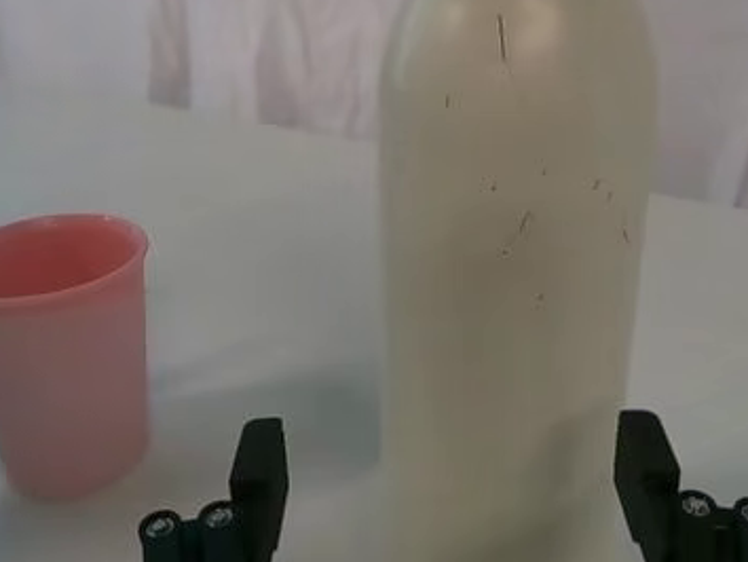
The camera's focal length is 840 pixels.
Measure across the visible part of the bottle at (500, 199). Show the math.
Actual size ≈ 6.1 cm
Edge pixels: (381, 199), (645, 199)
Size in pixels = 645 - 381 = 264 px
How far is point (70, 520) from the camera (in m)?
0.28
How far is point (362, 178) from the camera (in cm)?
59.6
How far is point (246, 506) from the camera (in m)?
0.15
